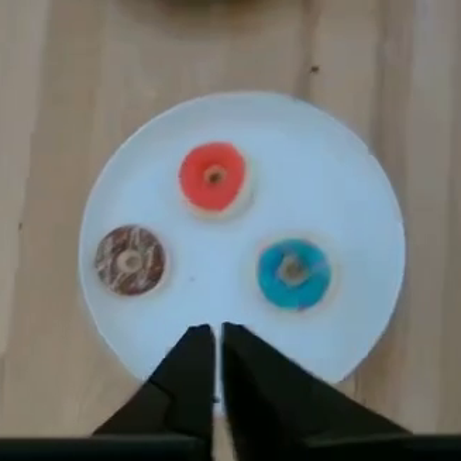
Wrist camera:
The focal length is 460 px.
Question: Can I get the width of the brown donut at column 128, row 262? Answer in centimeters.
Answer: Approximately 4.7 cm.

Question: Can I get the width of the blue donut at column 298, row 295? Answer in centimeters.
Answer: Approximately 4.4 cm.

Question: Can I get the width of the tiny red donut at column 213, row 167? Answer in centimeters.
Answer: Approximately 4.1 cm.

